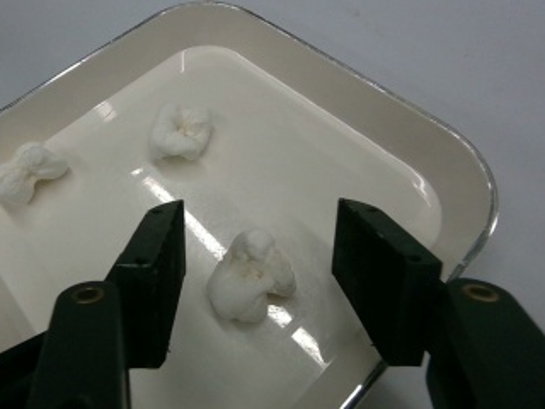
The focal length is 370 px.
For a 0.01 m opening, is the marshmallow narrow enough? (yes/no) No.
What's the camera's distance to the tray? 0.129 m.
